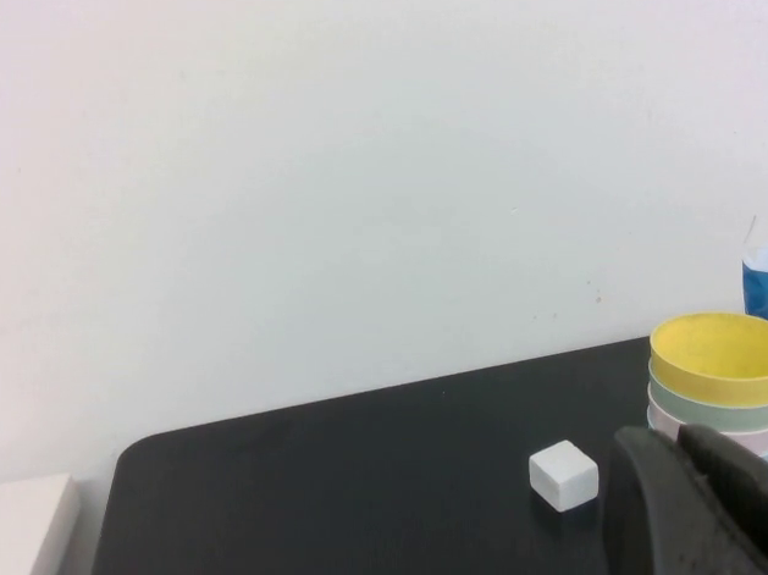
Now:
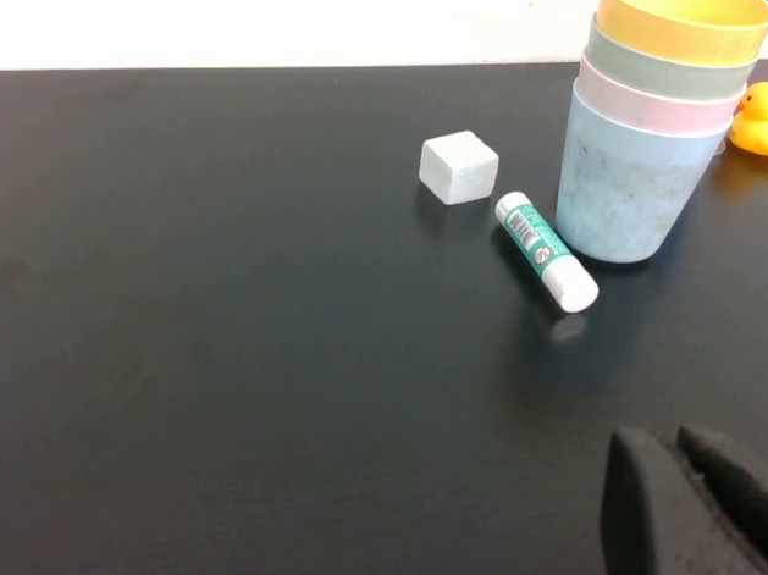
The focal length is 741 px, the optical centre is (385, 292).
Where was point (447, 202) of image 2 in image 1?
[559, 509]
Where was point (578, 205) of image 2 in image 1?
hidden
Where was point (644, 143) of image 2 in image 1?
hidden
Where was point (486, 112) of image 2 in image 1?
[579, 404]
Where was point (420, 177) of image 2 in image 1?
[532, 486]
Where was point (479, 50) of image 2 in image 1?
[562, 341]
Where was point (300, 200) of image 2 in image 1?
[432, 526]
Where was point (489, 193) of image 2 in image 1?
[595, 495]
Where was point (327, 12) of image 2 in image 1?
[429, 337]
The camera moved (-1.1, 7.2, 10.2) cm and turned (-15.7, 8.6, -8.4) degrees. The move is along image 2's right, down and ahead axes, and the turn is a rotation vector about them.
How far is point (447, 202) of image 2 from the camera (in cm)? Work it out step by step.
In image 1: (559, 509)
Lens distortion: small
Without the rotation = (559, 509) rotated by (15.7, -8.6, 8.4) degrees = (423, 312)
Parallax in y = 312 - 202 = 110 px
Pixels from centre = 312 - 292 = 20 px
Depth = (focal length * move down - pixels from centre * move ahead) / parallax = (741 * 7.2 - 20 * 10.2) / 110 = (5335.2 - 204) / 110 = 5131.2 / 110 = 46.6 cm
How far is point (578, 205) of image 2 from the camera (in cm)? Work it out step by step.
In image 1: hidden, so can't triangulate
Estimated depth ~ 42.2 cm
